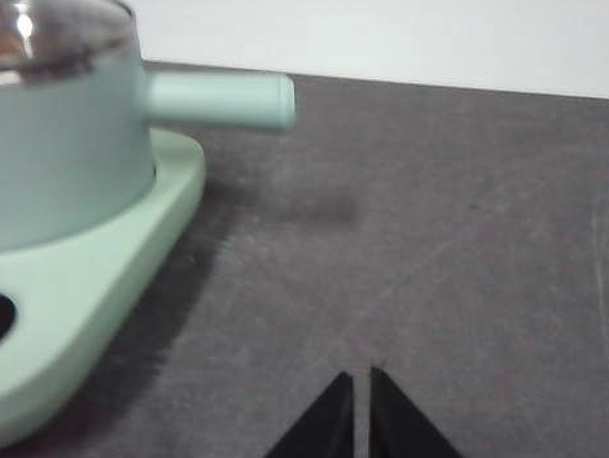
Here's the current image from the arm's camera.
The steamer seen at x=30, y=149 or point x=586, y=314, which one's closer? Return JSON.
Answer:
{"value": "steamer seen at x=30, y=149"}
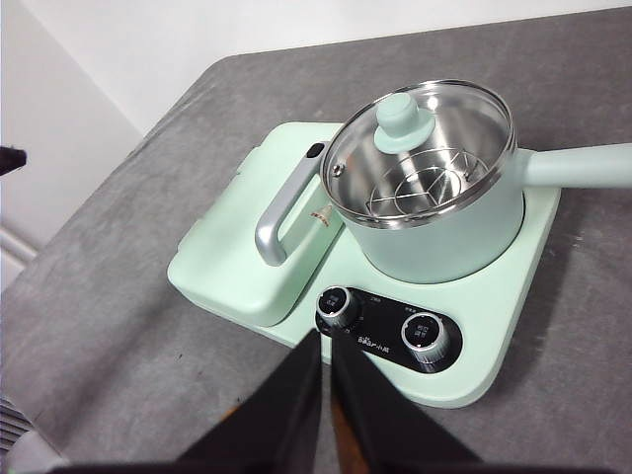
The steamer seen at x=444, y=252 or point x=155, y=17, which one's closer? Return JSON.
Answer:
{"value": "steamer seen at x=444, y=252"}
